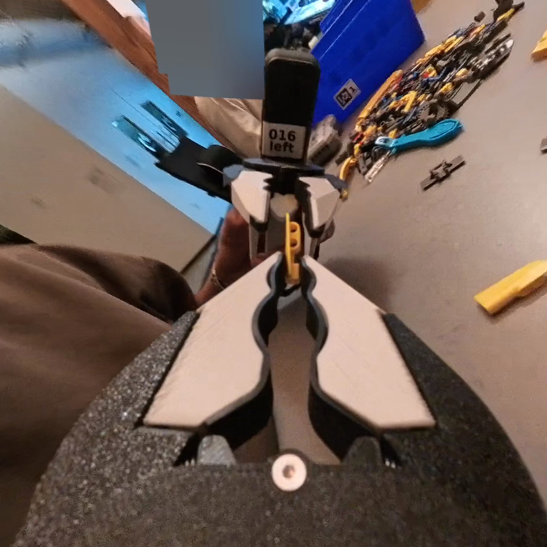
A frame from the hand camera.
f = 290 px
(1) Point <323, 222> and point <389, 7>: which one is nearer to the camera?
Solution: point <323, 222>
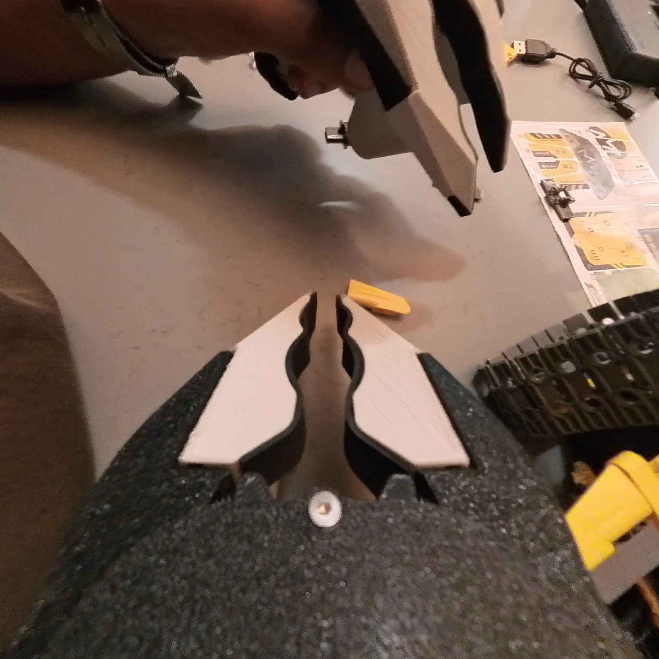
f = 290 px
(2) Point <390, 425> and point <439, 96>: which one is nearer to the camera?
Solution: point <390, 425>
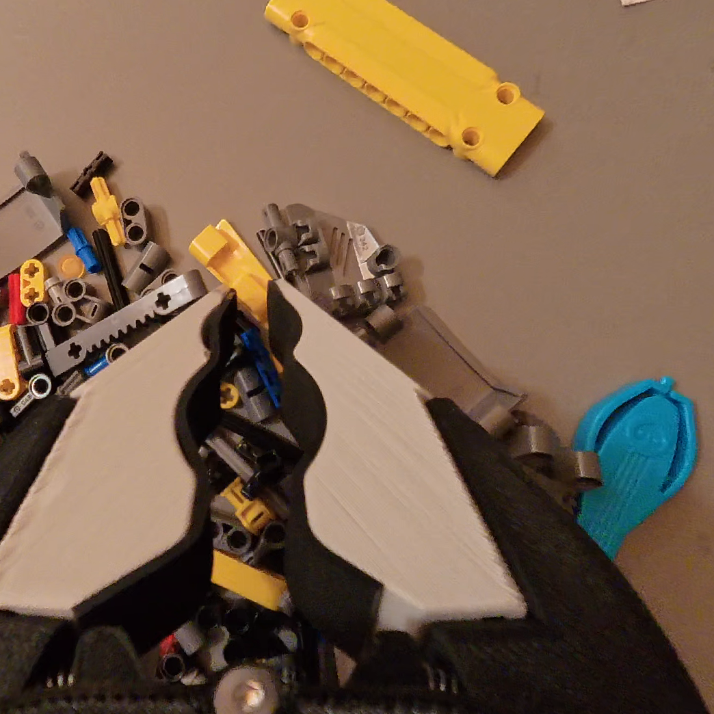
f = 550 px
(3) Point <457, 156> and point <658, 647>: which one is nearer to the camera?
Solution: point <658, 647>
